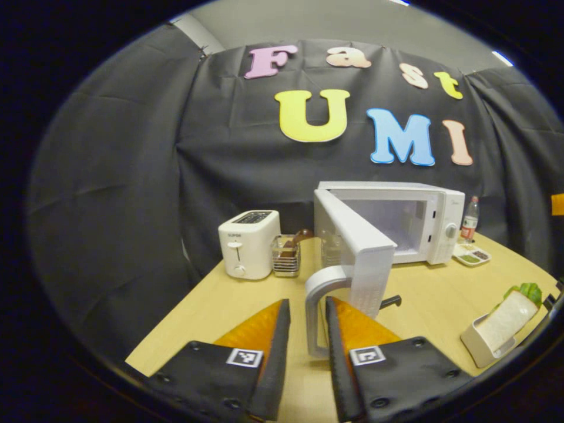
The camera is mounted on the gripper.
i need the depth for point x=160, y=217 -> 68.2 centimeters
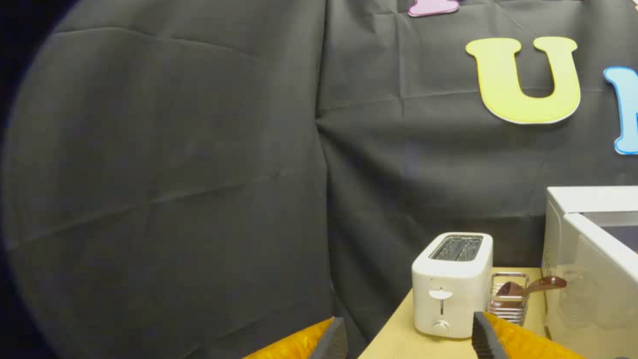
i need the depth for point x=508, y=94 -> 59.6 centimeters
